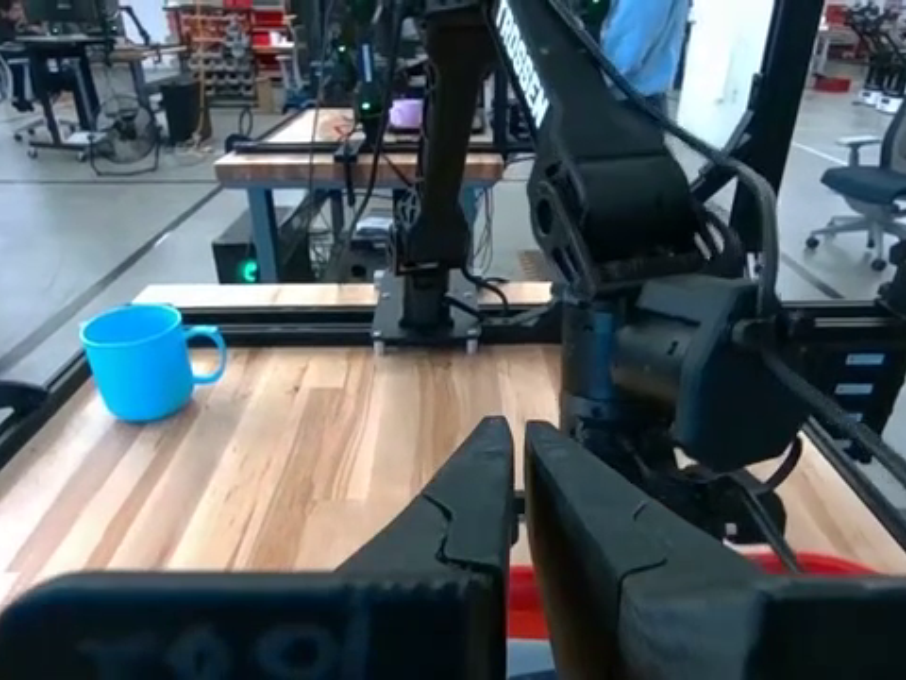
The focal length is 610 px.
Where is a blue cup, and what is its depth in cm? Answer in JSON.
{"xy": [148, 356], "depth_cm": 55.2}
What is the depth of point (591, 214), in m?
0.297
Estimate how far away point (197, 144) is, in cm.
544.1
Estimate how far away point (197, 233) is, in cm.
369.9
